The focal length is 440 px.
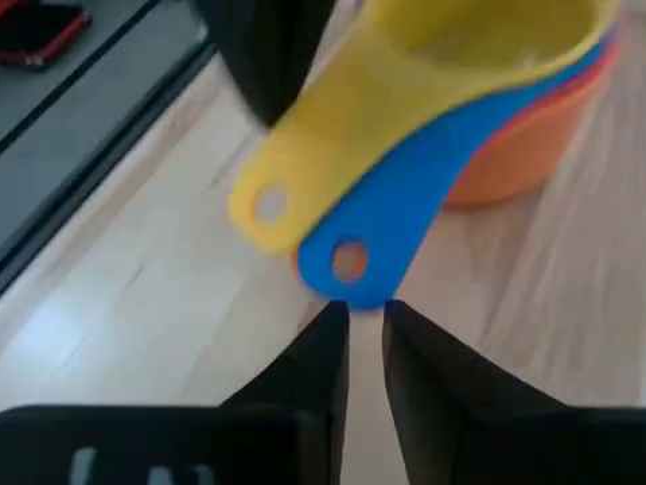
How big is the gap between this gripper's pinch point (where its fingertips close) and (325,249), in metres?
0.022

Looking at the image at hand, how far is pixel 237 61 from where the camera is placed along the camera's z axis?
11.3 centimetres

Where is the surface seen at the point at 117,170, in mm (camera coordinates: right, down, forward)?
(-98, -34, 209)

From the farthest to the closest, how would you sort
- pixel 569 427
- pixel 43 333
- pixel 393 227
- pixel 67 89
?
pixel 67 89 → pixel 43 333 → pixel 393 227 → pixel 569 427

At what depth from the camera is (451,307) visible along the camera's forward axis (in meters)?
0.148

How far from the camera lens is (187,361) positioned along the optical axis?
0.500ft

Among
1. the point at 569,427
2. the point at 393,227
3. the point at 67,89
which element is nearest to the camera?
the point at 569,427

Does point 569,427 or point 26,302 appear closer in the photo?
point 569,427

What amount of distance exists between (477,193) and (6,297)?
0.191 m

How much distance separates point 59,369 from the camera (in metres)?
0.158

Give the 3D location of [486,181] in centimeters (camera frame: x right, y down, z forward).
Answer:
(5.7, -2.1, 15.1)

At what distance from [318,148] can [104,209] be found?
0.401 ft

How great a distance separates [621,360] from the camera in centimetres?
12.9

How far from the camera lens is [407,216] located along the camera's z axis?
0.115 m

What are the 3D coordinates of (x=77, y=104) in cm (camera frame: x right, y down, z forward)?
(-83.2, -46.7, 148.4)

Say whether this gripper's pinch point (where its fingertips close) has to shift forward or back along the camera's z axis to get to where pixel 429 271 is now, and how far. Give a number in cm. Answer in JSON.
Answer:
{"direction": "forward", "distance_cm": 4.7}

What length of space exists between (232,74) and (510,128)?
0.079m

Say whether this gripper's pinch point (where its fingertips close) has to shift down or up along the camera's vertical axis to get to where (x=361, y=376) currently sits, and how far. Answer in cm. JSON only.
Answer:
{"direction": "down", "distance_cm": 2.3}

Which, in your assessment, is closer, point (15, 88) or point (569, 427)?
point (569, 427)

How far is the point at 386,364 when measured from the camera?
0.315ft

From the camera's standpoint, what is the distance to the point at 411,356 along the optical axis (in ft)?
0.259

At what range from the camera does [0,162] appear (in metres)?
1.393

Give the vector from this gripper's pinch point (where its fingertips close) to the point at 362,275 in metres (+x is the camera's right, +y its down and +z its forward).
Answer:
(-0.001, -0.011, 0.004)

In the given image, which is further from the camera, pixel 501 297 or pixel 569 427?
pixel 501 297

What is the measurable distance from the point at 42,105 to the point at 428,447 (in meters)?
1.825

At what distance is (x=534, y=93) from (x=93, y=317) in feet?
0.554

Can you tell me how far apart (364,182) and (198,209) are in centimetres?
9.5
